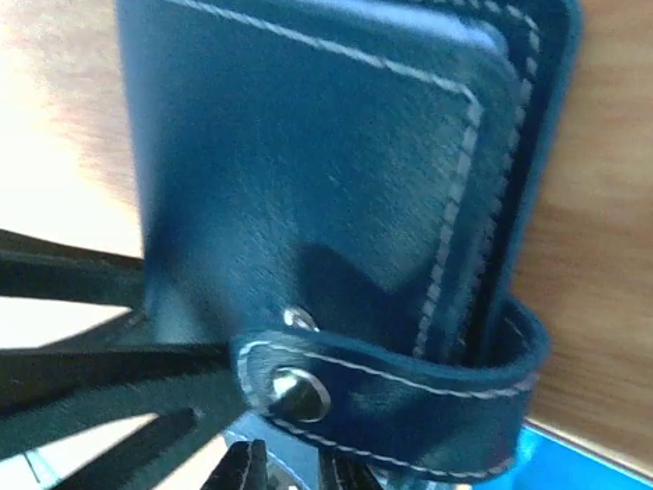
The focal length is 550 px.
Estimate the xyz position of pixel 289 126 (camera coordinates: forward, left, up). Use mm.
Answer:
(72, 5, 15)

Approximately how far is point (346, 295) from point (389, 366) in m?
0.013

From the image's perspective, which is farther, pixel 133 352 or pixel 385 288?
pixel 133 352

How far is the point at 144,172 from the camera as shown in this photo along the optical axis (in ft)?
0.355

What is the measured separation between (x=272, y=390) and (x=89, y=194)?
0.123m

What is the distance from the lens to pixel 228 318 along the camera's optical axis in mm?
105

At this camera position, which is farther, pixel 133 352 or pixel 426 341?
pixel 133 352

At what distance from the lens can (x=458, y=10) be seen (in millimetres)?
67

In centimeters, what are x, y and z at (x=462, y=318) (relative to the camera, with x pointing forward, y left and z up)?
(7.0, -1.7, -0.9)

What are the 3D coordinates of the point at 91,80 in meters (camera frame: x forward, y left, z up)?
(0.146, 0.063, 0.044)

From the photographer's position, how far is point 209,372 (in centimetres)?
10.1

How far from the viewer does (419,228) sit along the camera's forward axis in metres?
0.065

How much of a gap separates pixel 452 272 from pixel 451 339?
1.0cm

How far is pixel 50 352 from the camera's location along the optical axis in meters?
0.086

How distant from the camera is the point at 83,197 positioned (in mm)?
183

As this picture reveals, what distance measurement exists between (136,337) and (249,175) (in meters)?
0.070

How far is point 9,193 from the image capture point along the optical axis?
24.5 cm

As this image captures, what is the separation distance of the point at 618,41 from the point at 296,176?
0.130ft

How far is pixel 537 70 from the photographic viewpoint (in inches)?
2.50

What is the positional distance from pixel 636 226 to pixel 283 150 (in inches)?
1.74
